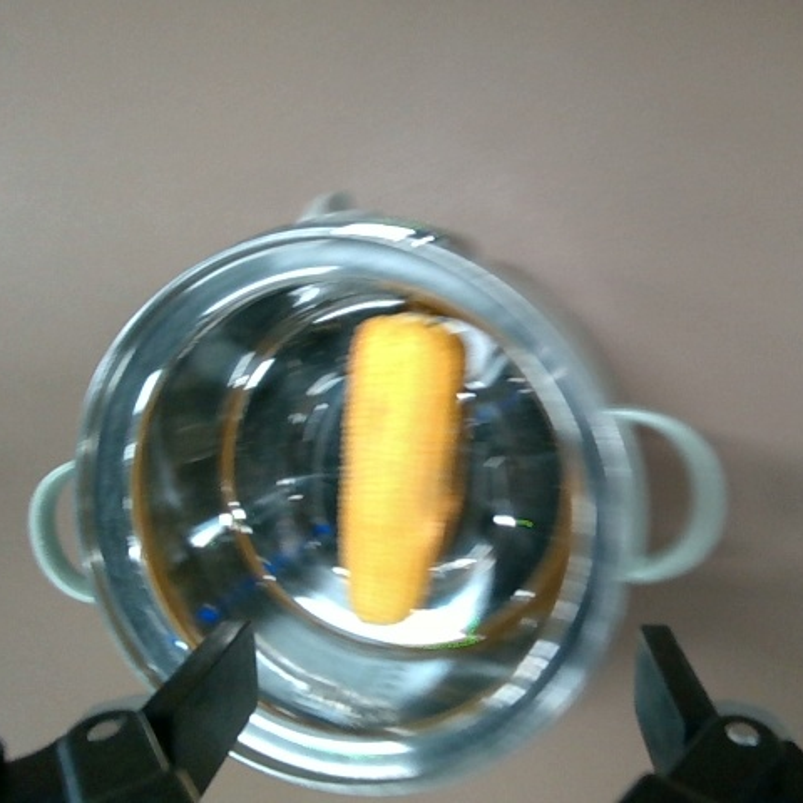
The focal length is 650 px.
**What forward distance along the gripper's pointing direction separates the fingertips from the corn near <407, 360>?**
Approximately 13.5 cm

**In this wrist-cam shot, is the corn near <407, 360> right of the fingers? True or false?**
False

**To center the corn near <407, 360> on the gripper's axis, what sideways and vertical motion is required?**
2.7 cm left, 6.4 cm up

